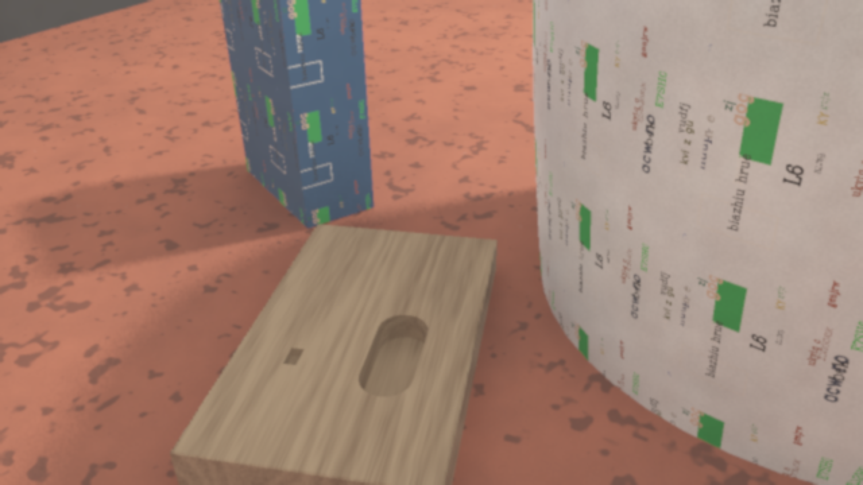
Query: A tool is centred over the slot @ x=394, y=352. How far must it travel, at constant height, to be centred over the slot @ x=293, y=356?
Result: About 3.5 cm.
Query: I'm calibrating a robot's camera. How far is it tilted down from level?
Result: About 32°.
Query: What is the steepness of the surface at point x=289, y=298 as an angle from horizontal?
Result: About 0°.
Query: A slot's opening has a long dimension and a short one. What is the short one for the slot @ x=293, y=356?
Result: About 0.5 cm.
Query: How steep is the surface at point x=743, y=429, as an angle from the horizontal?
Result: About 83°.
